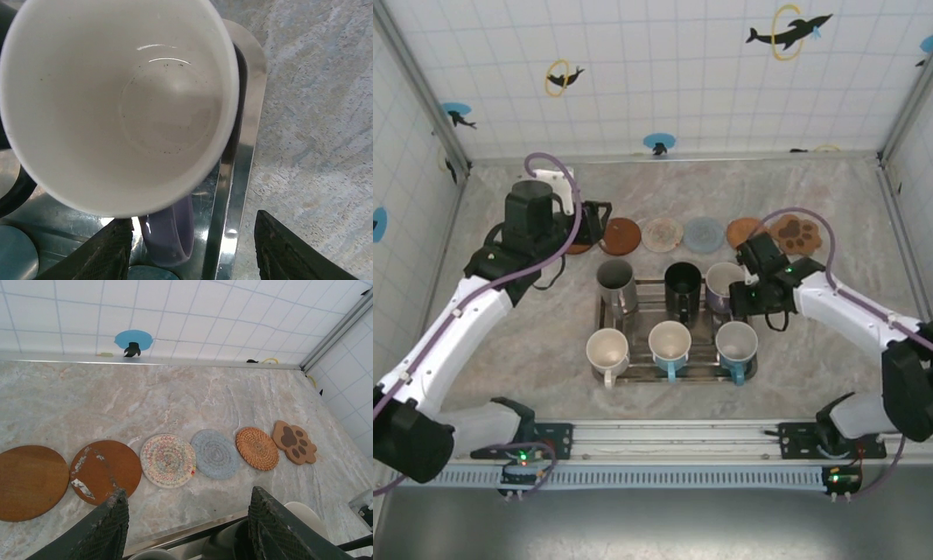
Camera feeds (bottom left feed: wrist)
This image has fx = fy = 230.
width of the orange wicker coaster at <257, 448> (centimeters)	10.7
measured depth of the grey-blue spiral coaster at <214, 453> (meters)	0.458
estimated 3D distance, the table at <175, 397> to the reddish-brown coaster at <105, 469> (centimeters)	22.7
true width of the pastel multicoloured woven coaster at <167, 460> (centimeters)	10.1
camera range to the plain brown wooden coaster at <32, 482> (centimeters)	32.0
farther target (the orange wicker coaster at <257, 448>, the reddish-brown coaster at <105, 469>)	orange wicker coaster
